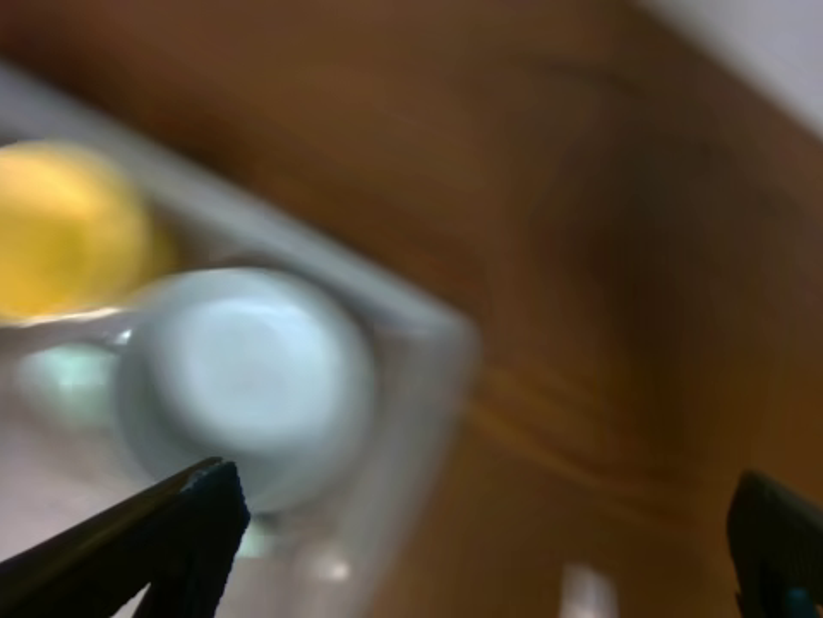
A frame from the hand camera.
### What three-part shift, in the hand's frame, reaches the yellow bowl @ <43, 225>? Answer in cm. Leave out the unit. Positive means right and up and forward.
(-19, 0, 16)

### Is the white bowl @ <246, 387> sitting left or right of the fingertips?
left

### how far do I still have to push forward to be even with the white bowl @ <246, 387>
Answer in cm. Leave out the unit.
21

